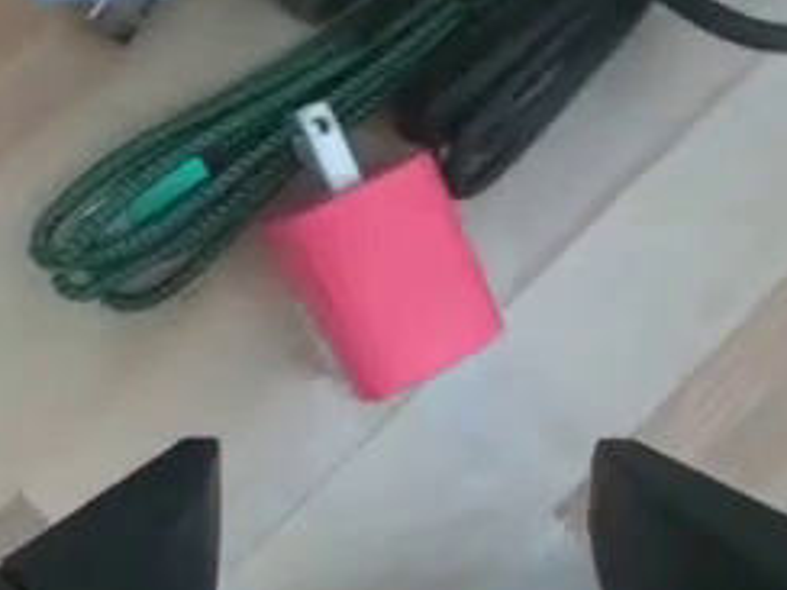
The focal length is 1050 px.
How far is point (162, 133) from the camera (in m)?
0.202
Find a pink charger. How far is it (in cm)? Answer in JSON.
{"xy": [382, 272], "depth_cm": 19.3}
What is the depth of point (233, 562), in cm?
22.5
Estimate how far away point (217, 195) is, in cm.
20.1
